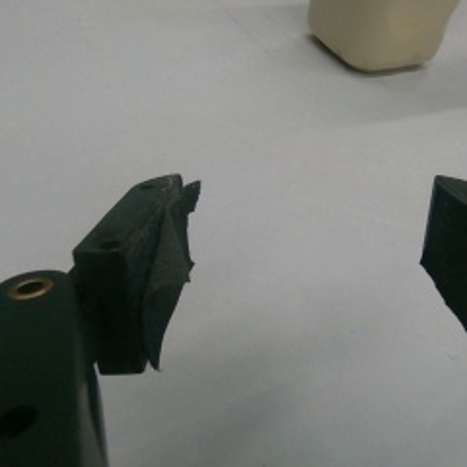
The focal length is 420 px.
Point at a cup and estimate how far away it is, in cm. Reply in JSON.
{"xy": [380, 32], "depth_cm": 26.8}
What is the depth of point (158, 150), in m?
0.209
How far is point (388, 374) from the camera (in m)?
0.146
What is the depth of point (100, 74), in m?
0.248
